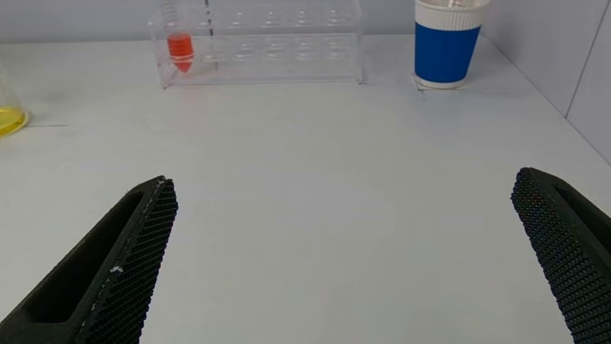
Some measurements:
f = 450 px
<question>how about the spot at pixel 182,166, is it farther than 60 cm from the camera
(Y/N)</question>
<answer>N.</answer>
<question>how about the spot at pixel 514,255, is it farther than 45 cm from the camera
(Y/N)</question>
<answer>N.</answer>
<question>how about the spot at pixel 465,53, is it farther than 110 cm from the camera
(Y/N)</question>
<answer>N.</answer>
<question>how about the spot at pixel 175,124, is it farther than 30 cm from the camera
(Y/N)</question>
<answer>Y.</answer>
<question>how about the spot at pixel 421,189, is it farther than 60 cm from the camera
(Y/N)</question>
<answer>N.</answer>
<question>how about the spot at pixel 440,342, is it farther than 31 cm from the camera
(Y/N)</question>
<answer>N.</answer>
